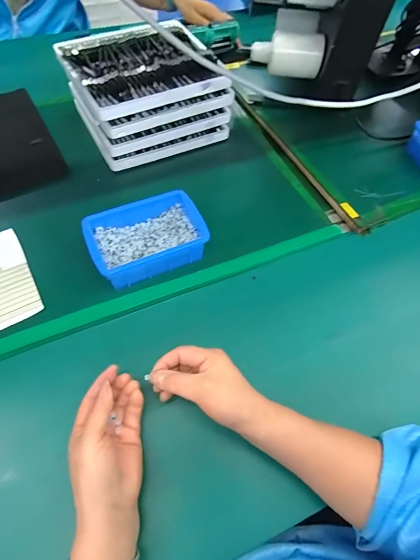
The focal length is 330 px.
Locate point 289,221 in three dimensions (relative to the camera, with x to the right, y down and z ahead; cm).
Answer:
(13.5, -10.0, 56.6)

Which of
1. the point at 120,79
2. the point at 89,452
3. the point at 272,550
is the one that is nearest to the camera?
the point at 89,452

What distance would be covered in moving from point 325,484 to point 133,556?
0.186 meters

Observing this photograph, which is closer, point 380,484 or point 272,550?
point 380,484

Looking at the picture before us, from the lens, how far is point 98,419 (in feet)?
1.047

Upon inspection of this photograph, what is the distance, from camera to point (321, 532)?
0.392 metres

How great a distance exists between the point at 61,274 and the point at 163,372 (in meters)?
0.217

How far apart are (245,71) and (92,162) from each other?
17.00 inches

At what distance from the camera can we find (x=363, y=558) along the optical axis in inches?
13.54

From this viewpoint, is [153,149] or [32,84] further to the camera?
[32,84]

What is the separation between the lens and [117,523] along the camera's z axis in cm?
28.7

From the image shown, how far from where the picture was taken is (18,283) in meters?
0.440

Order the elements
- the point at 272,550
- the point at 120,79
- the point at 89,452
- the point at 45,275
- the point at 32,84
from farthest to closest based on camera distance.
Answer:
the point at 32,84 > the point at 120,79 > the point at 45,275 > the point at 272,550 > the point at 89,452

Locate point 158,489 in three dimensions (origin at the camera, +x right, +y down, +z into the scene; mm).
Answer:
(-60, 245, 388)

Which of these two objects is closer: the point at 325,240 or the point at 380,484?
the point at 380,484

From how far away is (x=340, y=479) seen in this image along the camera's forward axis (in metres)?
0.312

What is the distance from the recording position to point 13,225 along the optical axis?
0.473m

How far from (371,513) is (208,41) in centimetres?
85.9

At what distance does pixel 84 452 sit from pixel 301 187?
0.485 metres

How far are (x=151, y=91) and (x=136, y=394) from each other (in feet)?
1.427

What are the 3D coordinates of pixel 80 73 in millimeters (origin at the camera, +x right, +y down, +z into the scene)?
(-194, -310, 497)

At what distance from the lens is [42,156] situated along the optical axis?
563 millimetres

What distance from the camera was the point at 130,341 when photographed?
508mm
